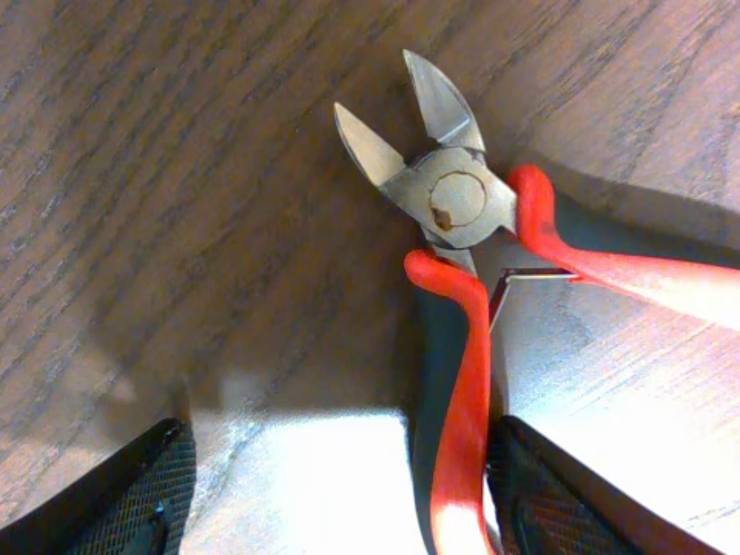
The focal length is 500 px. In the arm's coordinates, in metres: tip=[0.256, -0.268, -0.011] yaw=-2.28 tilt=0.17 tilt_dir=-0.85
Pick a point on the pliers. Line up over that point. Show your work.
Pliers: at (723, 285)
Going straight down, the gripper lands at: (331, 451)
Error right in the image ≈ 0.059 m
Error up in the image ≈ 0.037 m
Image right, in the arm's axes = (cos(yaw), sin(yaw)) = (cos(-2.28), sin(-2.28)) = (-0.651, -0.759)
Image up, in the arm's axes = (-sin(yaw), cos(yaw)) = (0.759, -0.651)
Move = error right × image right + error up × image up = 0.059 × (-0.651, -0.759) + 0.037 × (0.759, -0.651) = (-0.010, -0.069) m
Target = tip + move = (0.256, -0.268) + (-0.010, -0.069) = (0.246, -0.337) m
Length of the move = √((-0.010)² + (-0.069)²) = 0.070 m
Lined up to begin with (within 0.02 m)? 0.070 ≥ 0.02, so no
